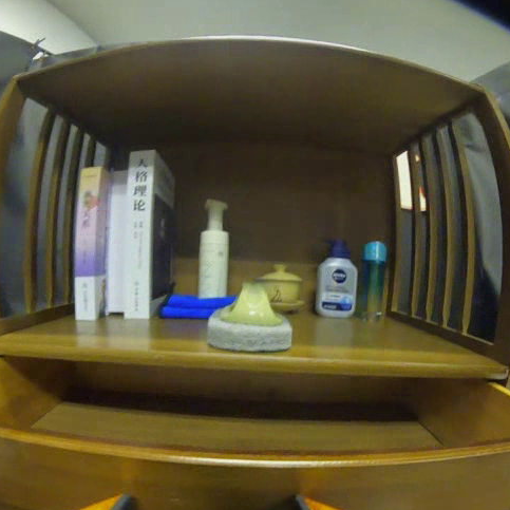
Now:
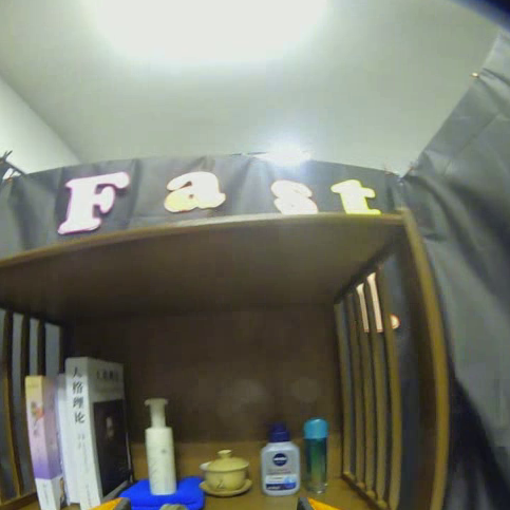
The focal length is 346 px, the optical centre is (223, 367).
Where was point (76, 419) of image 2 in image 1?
[135, 208]
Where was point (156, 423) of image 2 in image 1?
[213, 227]
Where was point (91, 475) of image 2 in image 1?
[143, 271]
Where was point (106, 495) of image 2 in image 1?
[154, 299]
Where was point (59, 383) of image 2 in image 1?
[116, 178]
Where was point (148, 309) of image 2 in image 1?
[211, 130]
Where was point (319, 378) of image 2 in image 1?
[374, 218]
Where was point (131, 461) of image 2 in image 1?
[173, 277]
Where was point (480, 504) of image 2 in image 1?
hidden
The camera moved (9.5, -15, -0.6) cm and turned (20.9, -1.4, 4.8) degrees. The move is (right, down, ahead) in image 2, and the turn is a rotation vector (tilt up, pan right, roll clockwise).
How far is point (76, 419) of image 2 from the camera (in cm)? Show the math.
Match in image 1: (135, 208)
Lens distortion: too large to triangulate
Estimated depth ≈ 46.3 cm
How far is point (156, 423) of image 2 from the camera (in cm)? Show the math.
Match in image 1: (213, 227)
Lens distortion: too large to triangulate
Estimated depth ≈ 54.8 cm
